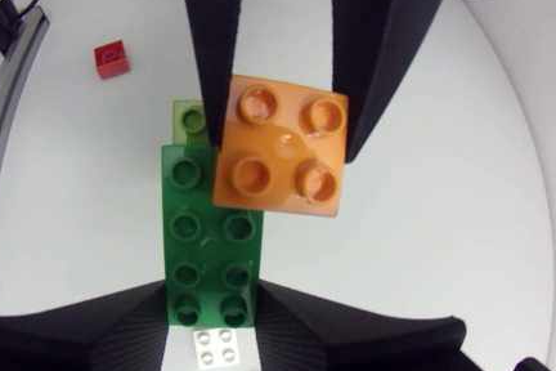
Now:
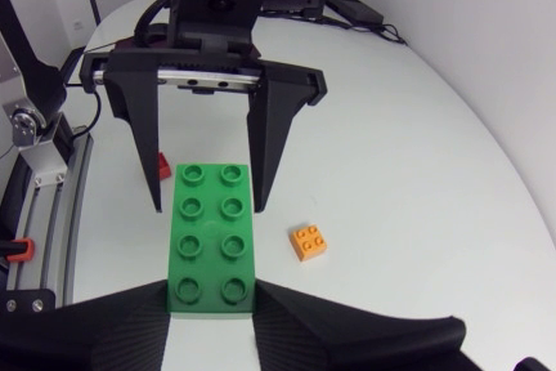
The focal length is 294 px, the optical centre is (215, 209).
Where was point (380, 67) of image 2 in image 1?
hidden
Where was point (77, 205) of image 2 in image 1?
[11, 104]
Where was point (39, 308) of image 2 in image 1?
out of view
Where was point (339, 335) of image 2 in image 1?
on the gripper
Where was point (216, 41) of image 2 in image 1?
out of view
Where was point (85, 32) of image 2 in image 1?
out of view
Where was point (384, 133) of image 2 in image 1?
[419, 76]
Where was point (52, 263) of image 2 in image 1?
out of view
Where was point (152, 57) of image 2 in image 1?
out of view
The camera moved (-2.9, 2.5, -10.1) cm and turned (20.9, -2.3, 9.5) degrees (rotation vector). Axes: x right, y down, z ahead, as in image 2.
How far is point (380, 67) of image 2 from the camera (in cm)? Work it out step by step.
Same point in image 1: hidden, so can't triangulate
Depth ≈ 57.3 cm
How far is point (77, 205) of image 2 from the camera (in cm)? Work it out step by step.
Same point in image 1: (11, 104)
Lens distortion: too large to triangulate
Depth ≈ 37.2 cm
